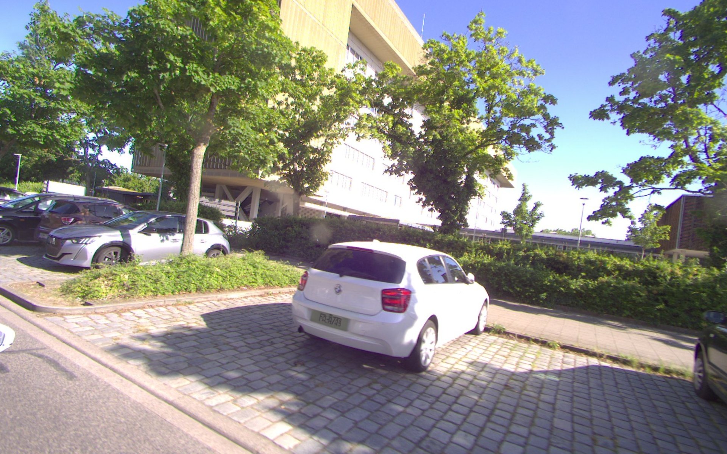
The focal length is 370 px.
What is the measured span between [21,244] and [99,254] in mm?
5958

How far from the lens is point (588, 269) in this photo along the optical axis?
10.4 m

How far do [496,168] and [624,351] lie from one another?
8.71 metres

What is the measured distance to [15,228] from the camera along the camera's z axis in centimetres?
1038

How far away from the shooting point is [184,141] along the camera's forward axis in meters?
19.1

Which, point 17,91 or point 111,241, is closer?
point 111,241

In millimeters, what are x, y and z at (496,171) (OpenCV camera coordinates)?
(5003, -2392, 14226)

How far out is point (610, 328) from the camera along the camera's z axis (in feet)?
27.4

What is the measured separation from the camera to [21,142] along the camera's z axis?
12.9 metres

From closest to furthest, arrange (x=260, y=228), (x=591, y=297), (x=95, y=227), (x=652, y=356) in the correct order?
(x=652, y=356)
(x=95, y=227)
(x=591, y=297)
(x=260, y=228)

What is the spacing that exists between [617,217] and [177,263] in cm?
1362

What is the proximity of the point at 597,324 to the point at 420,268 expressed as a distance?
5969 millimetres

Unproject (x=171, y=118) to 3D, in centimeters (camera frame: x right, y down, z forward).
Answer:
(-372, -219, 716)

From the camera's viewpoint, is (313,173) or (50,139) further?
(313,173)

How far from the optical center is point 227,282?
295 inches

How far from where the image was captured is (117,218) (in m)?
9.28

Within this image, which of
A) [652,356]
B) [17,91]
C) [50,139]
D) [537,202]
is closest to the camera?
[652,356]

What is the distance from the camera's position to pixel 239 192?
4513cm

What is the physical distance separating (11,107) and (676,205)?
46649 millimetres

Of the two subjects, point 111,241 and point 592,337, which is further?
point 111,241

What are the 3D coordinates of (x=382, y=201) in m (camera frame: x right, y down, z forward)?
(2.54, -5.21, 55.75)

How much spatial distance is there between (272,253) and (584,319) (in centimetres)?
1143

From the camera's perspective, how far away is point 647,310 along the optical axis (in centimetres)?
910
